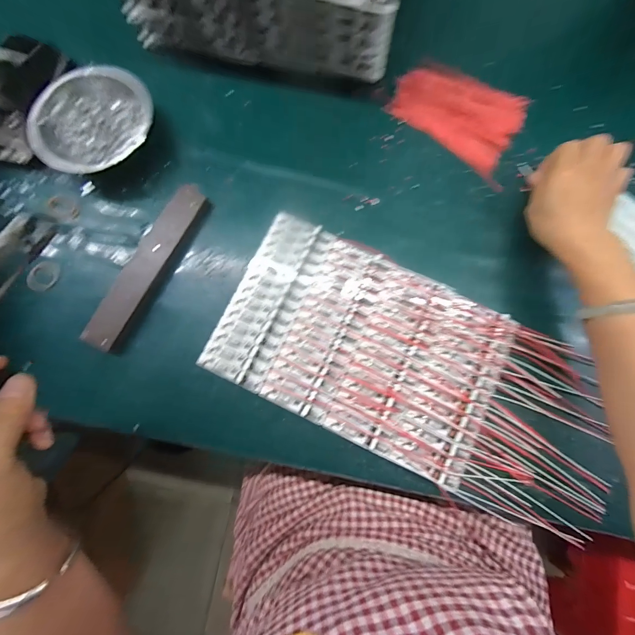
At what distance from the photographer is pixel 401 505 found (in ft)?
1.195

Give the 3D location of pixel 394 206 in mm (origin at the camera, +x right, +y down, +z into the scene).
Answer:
(97, -139, 384)

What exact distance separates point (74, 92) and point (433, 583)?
59.0 cm

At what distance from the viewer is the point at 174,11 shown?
34.6 centimetres

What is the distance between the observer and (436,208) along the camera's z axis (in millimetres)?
380

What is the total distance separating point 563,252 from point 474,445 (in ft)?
0.702

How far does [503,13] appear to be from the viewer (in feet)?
1.623

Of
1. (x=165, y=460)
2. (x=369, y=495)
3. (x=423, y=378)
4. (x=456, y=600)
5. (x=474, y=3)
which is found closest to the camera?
(x=456, y=600)

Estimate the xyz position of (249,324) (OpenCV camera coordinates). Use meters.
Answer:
(-0.075, 0.008, 0.338)

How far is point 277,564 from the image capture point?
0.362 meters

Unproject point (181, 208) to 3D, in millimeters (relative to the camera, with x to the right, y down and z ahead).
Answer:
(-151, -121, 340)

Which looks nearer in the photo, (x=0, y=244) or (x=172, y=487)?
(x=0, y=244)

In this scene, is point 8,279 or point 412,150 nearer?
point 8,279

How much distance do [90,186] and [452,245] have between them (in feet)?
1.444

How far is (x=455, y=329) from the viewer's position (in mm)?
340

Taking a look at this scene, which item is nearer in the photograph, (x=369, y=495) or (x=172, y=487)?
(x=369, y=495)

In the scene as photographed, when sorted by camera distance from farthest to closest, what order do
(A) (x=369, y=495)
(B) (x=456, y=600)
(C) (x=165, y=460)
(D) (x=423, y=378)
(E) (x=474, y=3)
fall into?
(C) (x=165, y=460) > (E) (x=474, y=3) > (A) (x=369, y=495) > (D) (x=423, y=378) > (B) (x=456, y=600)

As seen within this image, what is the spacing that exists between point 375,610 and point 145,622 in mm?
1210

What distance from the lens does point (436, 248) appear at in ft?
1.280

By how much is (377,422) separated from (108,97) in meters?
0.481

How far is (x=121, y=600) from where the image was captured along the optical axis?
36.85 inches

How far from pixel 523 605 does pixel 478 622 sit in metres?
0.043

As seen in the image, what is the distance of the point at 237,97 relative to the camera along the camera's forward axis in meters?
0.383
